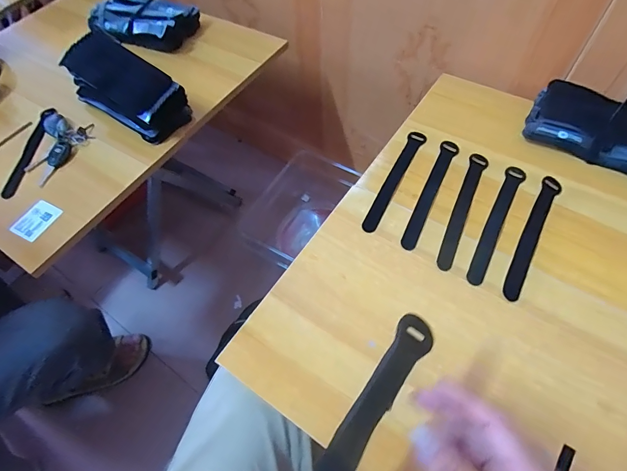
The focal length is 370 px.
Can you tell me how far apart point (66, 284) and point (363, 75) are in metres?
1.090

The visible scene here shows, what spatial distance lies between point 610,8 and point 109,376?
1.137m

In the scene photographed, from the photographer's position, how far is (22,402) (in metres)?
0.502

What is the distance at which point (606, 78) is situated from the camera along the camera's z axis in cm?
53.6

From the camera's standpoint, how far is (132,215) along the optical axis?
45.99 inches

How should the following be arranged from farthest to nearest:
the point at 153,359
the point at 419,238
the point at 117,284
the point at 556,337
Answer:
the point at 117,284 > the point at 153,359 > the point at 419,238 > the point at 556,337

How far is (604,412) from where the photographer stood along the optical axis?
0.363m

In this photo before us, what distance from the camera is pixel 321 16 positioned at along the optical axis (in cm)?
76.1

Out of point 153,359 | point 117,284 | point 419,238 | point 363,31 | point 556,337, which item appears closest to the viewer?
point 556,337

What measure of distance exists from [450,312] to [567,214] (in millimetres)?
218

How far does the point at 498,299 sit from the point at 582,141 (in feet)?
0.908

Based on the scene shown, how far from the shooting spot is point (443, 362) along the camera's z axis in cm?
39.8

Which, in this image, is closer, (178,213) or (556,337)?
(556,337)

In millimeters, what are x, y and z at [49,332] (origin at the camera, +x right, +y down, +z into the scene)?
(-362, 132, 493)

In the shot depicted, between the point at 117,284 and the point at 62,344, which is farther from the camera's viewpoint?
the point at 117,284

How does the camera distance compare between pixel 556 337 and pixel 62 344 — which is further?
pixel 62 344

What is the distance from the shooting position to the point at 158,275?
1018mm

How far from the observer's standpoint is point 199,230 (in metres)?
1.100

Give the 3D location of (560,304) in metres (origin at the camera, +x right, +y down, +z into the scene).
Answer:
(0.279, 0.078, 0.425)

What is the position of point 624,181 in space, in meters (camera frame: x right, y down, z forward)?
(0.418, -0.073, 0.511)

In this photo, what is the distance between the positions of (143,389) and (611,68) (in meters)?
1.104

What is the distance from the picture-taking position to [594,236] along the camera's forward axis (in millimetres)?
482

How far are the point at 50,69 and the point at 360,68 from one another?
69.5 centimetres
